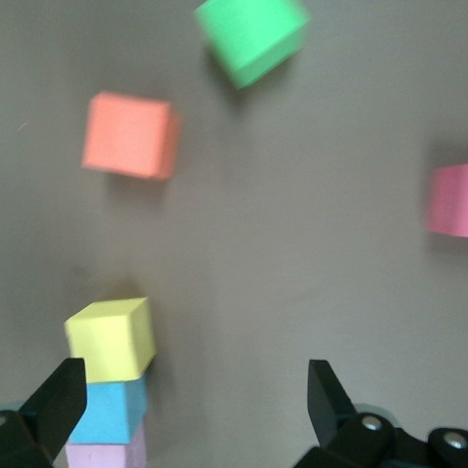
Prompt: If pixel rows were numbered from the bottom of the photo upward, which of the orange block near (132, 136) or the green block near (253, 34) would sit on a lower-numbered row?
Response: The orange block.

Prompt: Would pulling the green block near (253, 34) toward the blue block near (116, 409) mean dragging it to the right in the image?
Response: No.

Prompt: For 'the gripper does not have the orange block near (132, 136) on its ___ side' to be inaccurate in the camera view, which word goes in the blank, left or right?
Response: Left.

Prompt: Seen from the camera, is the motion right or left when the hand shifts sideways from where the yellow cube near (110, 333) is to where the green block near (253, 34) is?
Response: Right.

